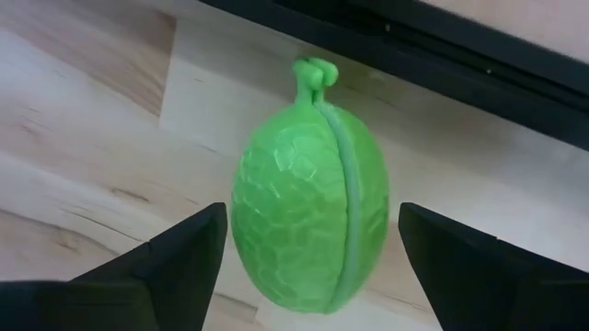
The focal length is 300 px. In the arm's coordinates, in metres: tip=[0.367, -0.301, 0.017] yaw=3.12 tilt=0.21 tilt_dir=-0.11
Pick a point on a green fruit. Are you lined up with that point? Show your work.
Green fruit: at (312, 221)
Where the gripper would land: (322, 215)
Gap right in the image ~ 0.000 m
Gap up in the image ~ 0.010 m
Image right, in the arm's axes = (cos(yaw), sin(yaw)) = (cos(3.12), sin(3.12)) = (-1.000, 0.022)
Image up, in the arm's axes = (-sin(yaw), cos(yaw)) = (-0.022, -1.000)
Move = gap right * image right + gap up * image up = 0.000 * (-1.000, 0.022) + 0.010 * (-0.022, -1.000) = (0.000, -0.010) m
New position = tip + move = (0.367, -0.301) + (0.000, -0.010) = (0.367, -0.311) m
Length of the move = sqrt(0.000**2 + (-0.010)**2) = 0.010 m
Lined up (within 0.02 m)? 0.010 < 0.02, so yes
